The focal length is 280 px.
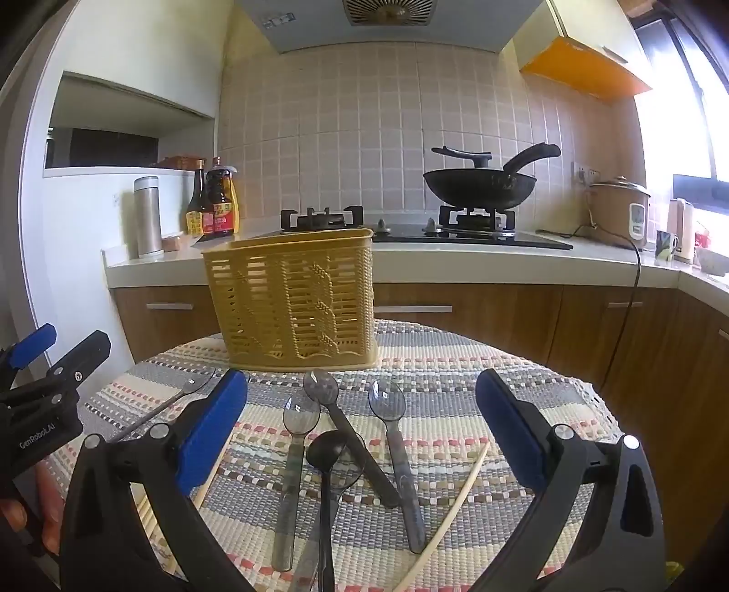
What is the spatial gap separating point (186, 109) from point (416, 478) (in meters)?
1.175

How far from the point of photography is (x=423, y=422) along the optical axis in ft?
0.729

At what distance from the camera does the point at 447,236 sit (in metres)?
0.541

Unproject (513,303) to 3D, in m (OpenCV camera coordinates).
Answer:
(0.260, 0.012, 0.439)

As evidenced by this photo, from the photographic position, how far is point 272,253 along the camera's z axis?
10.24 inches

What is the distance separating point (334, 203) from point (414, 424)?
0.885 meters

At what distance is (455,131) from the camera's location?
0.852 meters

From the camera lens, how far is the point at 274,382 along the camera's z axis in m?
0.287

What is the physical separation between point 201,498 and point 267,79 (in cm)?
125.0

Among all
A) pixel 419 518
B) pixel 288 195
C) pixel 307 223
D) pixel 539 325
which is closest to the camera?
pixel 419 518

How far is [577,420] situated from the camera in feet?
0.606

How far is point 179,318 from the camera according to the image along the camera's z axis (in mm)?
492

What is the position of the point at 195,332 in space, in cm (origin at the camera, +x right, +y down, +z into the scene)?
(-34.8, 7.5, 50.1)

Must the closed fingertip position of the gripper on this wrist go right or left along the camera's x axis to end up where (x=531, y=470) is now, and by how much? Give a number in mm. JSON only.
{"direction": "right", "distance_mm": 47}

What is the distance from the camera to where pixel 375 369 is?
0.306 meters

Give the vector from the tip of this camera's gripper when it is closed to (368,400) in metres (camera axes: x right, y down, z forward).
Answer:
(0.004, 0.064, 0.127)

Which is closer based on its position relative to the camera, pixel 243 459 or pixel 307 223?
pixel 243 459

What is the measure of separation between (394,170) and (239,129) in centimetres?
64.0

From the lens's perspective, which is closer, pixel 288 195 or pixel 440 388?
pixel 440 388

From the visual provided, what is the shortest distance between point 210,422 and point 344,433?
0.521 feet

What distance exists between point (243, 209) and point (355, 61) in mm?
734

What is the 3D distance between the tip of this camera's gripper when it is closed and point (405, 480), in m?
0.106

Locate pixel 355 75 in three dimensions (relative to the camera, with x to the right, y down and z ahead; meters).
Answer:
(-0.030, -0.823, 0.806)

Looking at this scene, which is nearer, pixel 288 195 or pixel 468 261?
pixel 468 261

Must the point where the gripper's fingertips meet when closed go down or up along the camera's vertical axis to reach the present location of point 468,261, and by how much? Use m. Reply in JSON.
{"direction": "up", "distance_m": 0.089}

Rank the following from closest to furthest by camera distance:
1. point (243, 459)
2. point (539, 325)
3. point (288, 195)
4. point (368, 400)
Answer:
point (243, 459) → point (368, 400) → point (539, 325) → point (288, 195)

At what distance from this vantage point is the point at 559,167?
840mm
